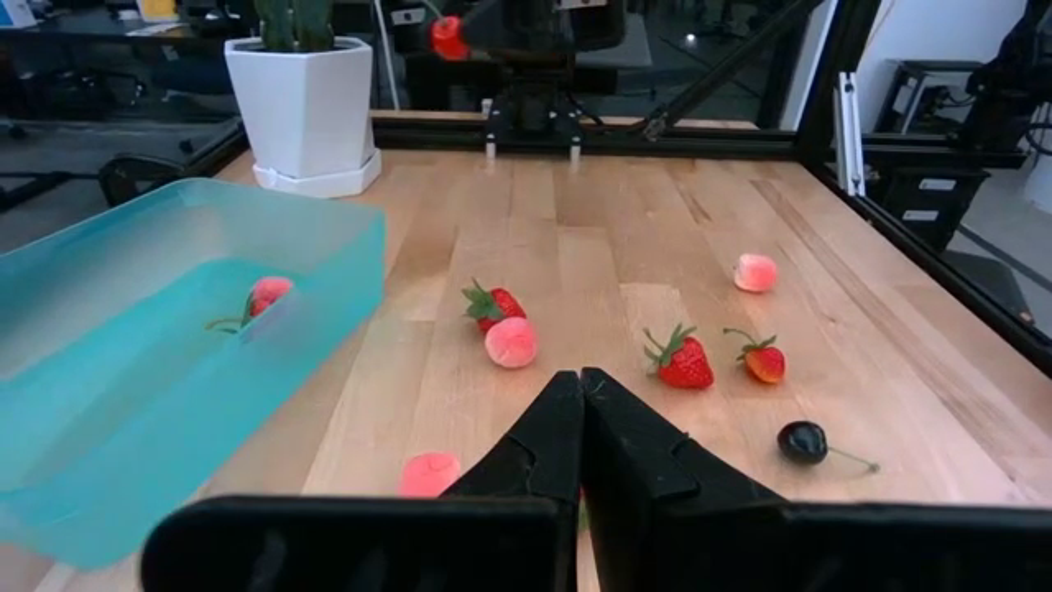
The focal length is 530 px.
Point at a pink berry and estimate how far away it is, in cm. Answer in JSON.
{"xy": [758, 268], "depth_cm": 42.6}
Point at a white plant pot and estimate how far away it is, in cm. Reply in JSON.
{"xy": [301, 91], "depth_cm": 47.9}
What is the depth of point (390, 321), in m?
0.387
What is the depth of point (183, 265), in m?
0.422
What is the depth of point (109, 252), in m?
0.370
